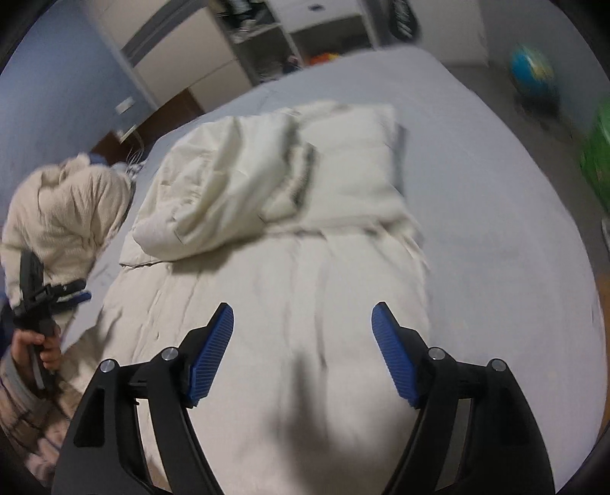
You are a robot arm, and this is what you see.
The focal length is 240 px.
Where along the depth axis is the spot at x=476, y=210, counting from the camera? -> Around 0.213 m.
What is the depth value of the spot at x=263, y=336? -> Around 0.205 m.
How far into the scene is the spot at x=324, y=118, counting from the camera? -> Around 0.326 m.
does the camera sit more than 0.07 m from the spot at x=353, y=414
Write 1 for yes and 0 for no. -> 1
